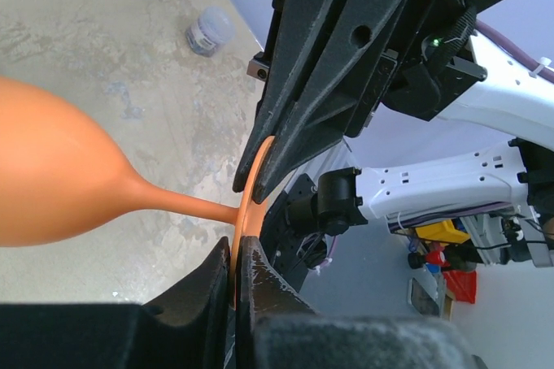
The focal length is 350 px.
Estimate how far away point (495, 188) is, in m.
0.402
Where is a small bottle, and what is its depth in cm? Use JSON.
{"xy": [210, 32], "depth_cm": 54.3}
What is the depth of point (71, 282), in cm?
35.5
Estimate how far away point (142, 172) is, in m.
0.446
